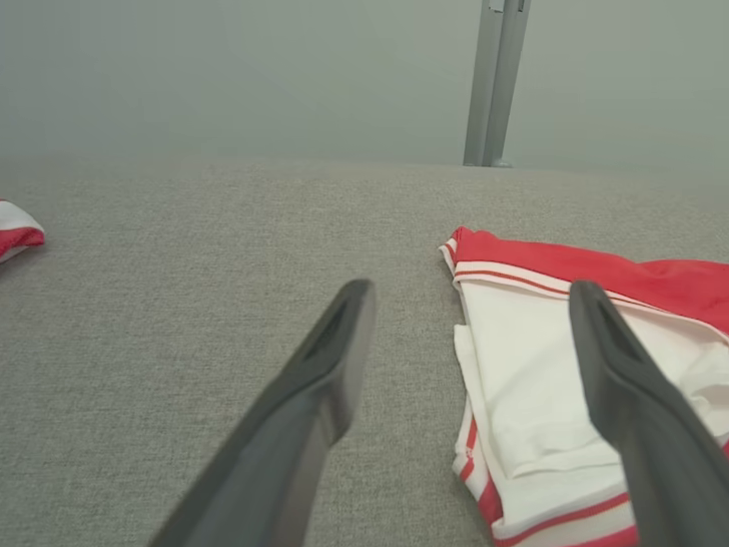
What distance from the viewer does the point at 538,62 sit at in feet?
2.287

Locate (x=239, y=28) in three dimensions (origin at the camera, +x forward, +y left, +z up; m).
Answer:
(0.680, 0.162, 0.325)

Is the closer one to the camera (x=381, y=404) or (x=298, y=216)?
(x=381, y=404)

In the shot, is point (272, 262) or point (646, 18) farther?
point (646, 18)

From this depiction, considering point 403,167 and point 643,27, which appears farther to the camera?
point 643,27

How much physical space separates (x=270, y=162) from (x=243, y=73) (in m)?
0.319

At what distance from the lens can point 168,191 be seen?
1.323 ft

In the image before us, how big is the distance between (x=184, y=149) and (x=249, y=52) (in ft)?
0.594

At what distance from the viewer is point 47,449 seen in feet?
0.742

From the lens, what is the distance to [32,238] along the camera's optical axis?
0.327m

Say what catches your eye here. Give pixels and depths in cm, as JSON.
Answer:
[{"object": "garment", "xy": [717, 364], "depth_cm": 20.8}]

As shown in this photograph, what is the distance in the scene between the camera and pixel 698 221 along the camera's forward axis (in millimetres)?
380

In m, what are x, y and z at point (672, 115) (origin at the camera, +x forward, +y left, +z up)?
(0.729, -0.507, 0.264)

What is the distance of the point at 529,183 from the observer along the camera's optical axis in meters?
0.434

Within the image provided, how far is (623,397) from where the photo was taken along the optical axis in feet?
0.242

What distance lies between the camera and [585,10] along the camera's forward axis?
649 millimetres

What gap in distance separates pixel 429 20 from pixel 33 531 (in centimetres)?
67.2

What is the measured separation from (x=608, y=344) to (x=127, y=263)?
0.999 feet
